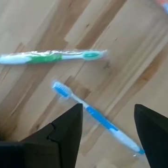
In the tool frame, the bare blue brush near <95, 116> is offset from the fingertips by 0.8 centimetres left, 7.6 centimetres down and 11.7 centimetres forward.
